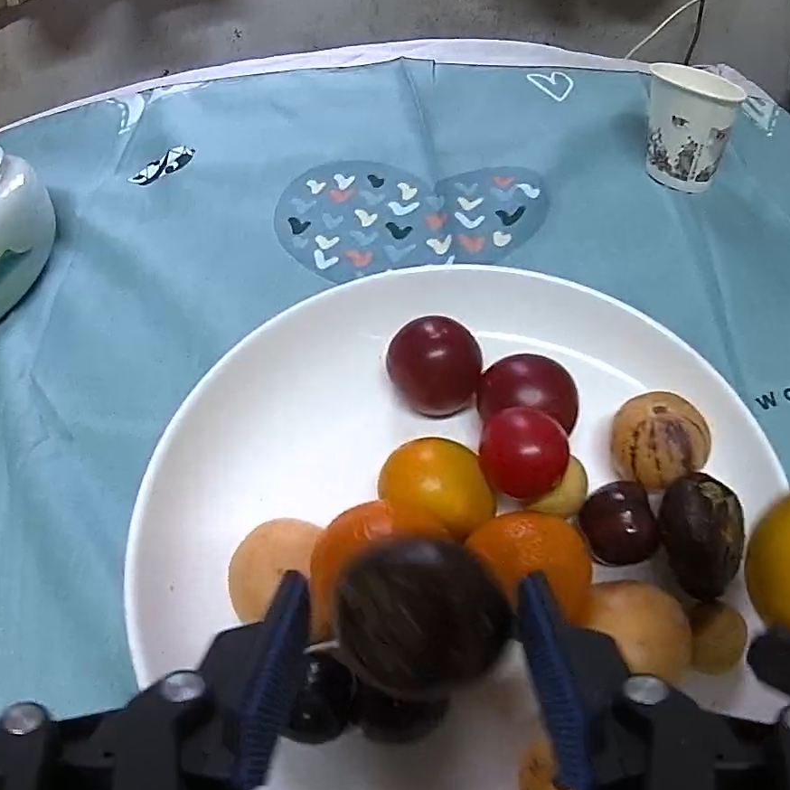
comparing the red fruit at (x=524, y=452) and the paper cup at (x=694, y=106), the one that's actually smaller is the red fruit.
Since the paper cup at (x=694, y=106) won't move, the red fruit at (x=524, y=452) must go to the right in the image to meet it.
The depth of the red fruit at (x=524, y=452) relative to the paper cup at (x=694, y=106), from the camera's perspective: closer.
